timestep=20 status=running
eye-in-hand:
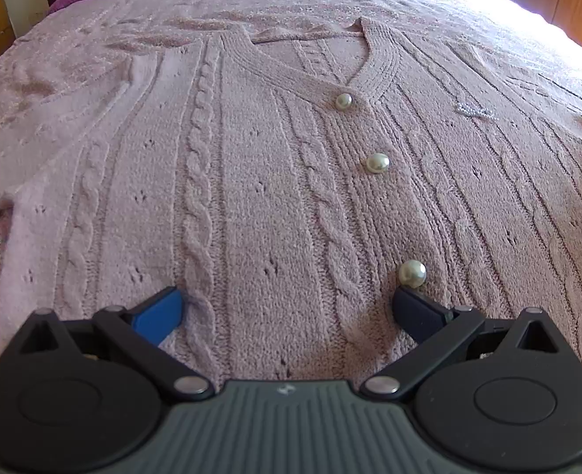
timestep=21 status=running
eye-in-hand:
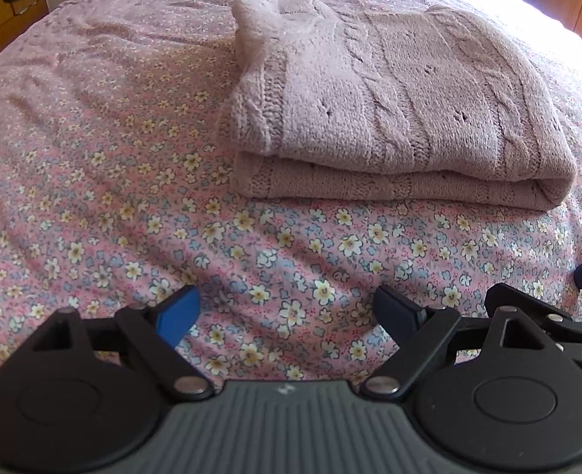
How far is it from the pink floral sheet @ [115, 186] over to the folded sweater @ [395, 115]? approximately 16.4 cm
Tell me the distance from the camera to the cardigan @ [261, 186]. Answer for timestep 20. approximately 18.2 cm
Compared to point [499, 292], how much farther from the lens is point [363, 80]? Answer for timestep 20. approximately 9.9 cm
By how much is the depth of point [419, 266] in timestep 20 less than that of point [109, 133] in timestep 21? 5.1 cm
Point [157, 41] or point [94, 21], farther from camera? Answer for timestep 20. point [94, 21]
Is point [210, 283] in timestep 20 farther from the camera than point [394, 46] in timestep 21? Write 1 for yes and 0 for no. 0
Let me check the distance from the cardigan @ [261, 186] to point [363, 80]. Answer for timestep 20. approximately 14.1 cm
